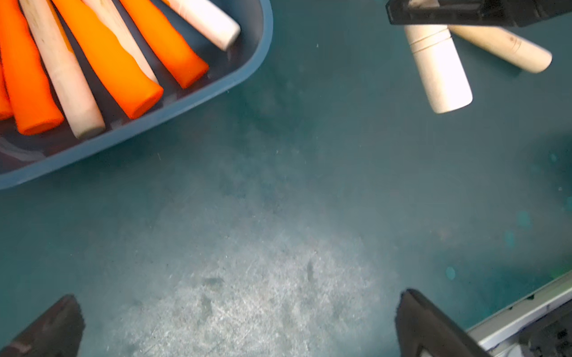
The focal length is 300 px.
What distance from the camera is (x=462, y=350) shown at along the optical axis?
8.5 centimetres

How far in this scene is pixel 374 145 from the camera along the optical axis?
335 millimetres

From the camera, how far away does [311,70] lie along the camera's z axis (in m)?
0.312

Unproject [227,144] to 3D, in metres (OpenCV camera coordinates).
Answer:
(-0.057, -0.030, 0.274)

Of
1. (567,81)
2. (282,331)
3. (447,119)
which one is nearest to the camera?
(282,331)

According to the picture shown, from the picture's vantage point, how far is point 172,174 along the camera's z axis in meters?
0.254

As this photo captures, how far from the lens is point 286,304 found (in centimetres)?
28.9

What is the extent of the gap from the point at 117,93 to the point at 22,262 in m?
0.145

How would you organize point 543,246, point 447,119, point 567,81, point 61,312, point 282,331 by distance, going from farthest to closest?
point 567,81 > point 543,246 > point 447,119 > point 282,331 > point 61,312

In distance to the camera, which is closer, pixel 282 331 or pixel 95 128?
pixel 95 128

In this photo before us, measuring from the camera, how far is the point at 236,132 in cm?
27.8

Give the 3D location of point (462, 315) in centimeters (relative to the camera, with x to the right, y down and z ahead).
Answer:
(17.3, 12.8, 36.1)

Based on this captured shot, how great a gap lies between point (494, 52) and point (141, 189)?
41.9 cm

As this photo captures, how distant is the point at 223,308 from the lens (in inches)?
10.49

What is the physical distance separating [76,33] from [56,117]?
0.064 m

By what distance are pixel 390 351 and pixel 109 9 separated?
38.6cm

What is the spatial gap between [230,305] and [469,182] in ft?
0.941

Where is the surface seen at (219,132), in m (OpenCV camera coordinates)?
(-0.064, -0.040, 0.272)

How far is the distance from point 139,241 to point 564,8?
287 millimetres

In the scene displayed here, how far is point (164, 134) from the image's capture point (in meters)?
0.253

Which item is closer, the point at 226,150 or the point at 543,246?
the point at 226,150

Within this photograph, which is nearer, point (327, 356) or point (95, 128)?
point (95, 128)

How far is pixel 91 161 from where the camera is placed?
0.229 m
